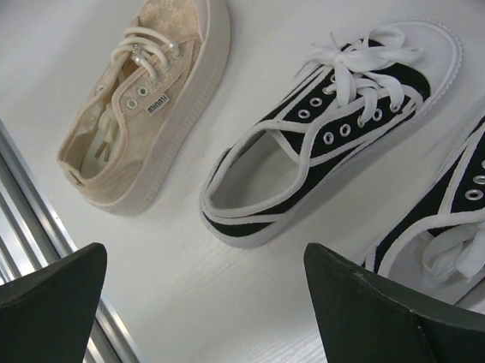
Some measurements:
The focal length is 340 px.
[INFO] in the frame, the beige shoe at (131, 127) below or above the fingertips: above
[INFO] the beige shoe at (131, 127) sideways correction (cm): left by 7
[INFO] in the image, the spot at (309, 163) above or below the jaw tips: above
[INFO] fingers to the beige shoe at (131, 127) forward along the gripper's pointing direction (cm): 16
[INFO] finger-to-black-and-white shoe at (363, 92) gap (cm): 18
